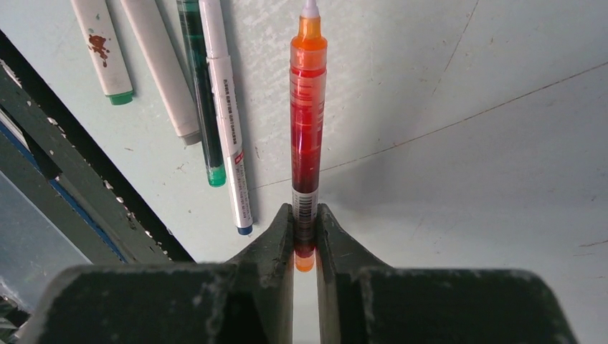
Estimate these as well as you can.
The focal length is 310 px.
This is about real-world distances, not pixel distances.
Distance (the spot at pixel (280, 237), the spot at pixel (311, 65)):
2 in
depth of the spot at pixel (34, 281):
16 in
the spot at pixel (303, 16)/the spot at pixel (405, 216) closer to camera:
The spot at pixel (303, 16)
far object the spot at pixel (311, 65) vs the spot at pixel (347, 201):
The spot at pixel (347, 201)
